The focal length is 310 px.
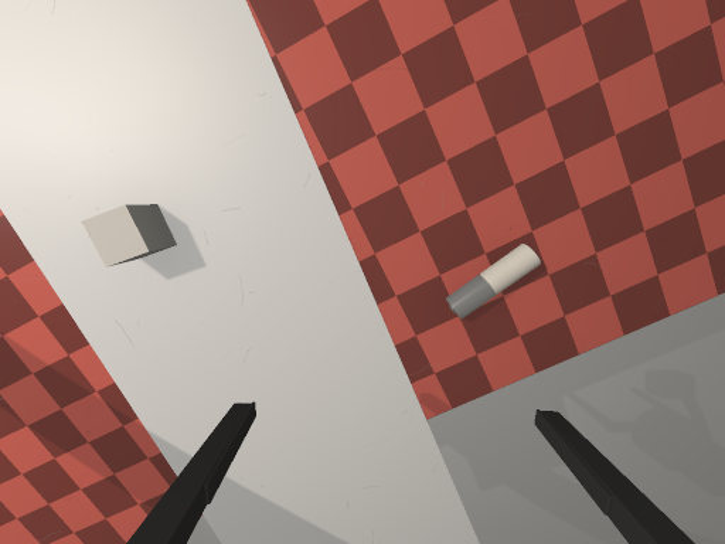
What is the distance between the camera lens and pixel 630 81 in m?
0.199

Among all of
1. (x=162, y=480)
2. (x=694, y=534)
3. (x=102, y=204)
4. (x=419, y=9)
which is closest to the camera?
(x=419, y=9)

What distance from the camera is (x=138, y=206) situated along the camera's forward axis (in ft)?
0.645

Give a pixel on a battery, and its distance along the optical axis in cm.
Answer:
(493, 281), 21.0 cm

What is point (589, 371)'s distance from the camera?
1.249 m

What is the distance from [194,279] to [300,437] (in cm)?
15.2

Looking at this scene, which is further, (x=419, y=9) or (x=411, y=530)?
(x=411, y=530)

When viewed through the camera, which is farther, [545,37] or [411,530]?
[411,530]

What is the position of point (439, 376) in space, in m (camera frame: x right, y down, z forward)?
(0.061, 0.082, 0.246)

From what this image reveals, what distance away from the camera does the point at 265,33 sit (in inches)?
7.64

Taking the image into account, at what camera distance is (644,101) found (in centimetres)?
20.2

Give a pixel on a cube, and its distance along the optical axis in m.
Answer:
(129,233), 0.190 m

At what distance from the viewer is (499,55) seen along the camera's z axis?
196 millimetres

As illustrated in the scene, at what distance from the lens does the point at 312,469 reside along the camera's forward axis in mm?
264

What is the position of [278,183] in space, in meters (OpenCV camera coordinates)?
(-0.058, -0.061, 0.213)

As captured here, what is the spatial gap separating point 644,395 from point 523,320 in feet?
5.045

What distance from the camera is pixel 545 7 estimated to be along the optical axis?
0.625 feet

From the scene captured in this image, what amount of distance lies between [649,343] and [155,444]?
162.2cm

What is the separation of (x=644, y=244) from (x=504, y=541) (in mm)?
1817
